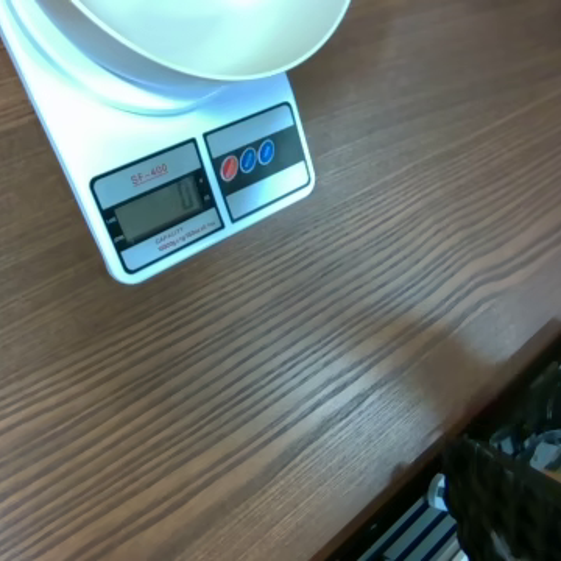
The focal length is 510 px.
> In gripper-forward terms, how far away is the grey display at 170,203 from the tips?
20.2 cm along the approach axis.
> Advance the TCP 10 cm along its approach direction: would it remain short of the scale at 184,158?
yes
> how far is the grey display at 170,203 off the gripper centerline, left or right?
Looks like 2.8 cm left.
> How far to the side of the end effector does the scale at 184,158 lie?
Roughly 2.1 cm left.
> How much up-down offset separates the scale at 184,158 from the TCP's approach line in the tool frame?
1.0 cm up relative to the gripper axis.
